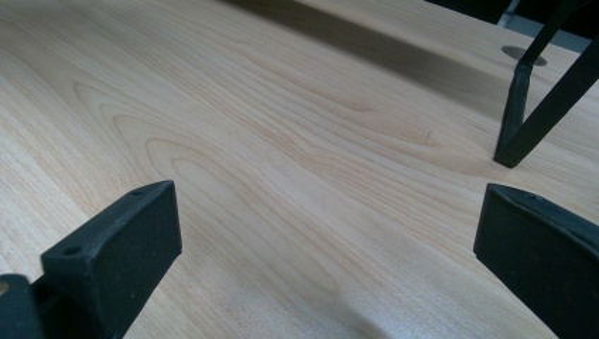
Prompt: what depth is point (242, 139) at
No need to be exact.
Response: 17 centimeters

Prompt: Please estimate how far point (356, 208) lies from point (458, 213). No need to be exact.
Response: 6 centimeters

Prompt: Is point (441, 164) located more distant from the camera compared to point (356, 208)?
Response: yes

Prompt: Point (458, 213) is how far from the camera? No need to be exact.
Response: 16 centimeters

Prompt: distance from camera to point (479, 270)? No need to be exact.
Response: 14 centimeters

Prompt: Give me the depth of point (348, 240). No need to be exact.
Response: 14 centimeters

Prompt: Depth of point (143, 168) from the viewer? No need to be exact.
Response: 15 centimeters

